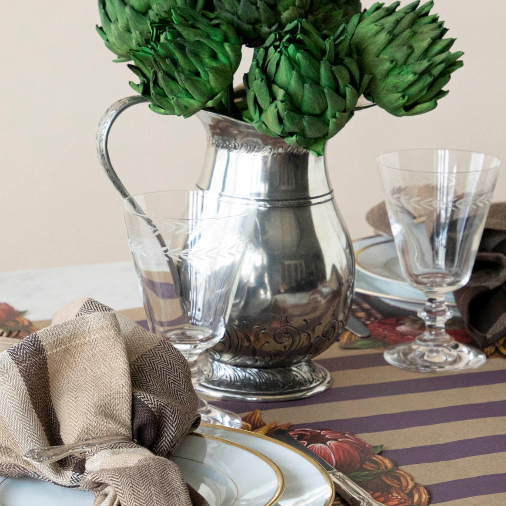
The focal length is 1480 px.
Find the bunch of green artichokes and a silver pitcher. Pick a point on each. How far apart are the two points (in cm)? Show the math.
Bunch of green artichokes: at (279, 29), depth ≈ 108.7 cm
Silver pitcher: at (273, 262), depth ≈ 113.8 cm
Offset in the image plane ≈ 17.1 cm
Depth offset = 113.8 − 108.7 = 5.1 cm
Straight-line distance = √(offset in the image plane² + depth offset²) = √(17.1² + 5.1²) = 17.8 cm
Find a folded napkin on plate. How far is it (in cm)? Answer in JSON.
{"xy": [91, 405], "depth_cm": 94.2}
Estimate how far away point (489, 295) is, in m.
1.304
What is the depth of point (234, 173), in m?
1.152
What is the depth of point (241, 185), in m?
1.148
